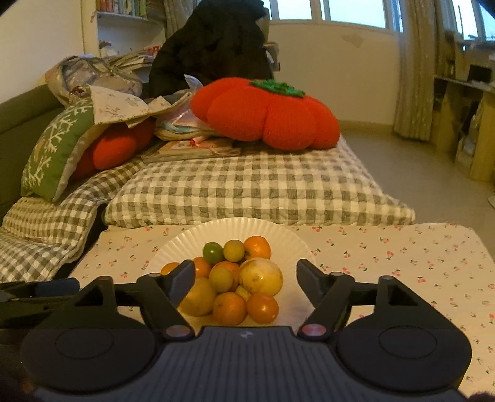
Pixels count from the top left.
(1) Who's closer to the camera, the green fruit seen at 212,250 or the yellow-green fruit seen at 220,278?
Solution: yellow-green fruit
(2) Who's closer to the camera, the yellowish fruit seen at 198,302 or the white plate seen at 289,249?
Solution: yellowish fruit
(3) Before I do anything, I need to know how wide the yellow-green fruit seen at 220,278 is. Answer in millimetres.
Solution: 29
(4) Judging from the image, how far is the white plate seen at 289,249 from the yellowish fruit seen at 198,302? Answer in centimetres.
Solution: 13.3
